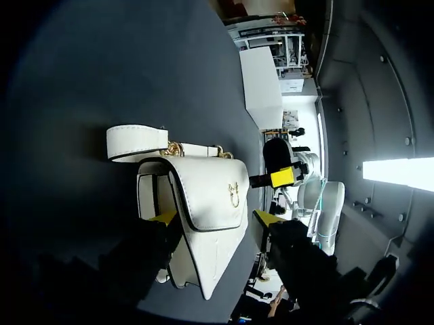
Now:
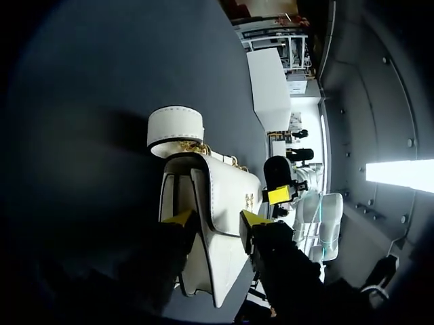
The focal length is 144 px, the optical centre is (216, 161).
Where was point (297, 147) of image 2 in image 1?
[294, 145]
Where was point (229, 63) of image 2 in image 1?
[218, 63]
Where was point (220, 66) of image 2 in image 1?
[207, 66]
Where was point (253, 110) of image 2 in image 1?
[245, 108]
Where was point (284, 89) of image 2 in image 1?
[276, 87]
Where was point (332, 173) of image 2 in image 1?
[329, 172]
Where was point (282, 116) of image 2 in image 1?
[274, 113]
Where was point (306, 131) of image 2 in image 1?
[302, 129]
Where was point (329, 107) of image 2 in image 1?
[326, 106]
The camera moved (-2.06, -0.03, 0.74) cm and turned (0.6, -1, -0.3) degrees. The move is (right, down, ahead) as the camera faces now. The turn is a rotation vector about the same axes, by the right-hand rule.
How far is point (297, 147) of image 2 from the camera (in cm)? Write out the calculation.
Match in image 1: (294, 145)
Lens distortion: too large to triangulate
Depth ≈ 477.4 cm
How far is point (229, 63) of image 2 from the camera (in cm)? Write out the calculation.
Match in image 1: (218, 63)
Lens distortion: too large to triangulate
Depth ≈ 29.9 cm
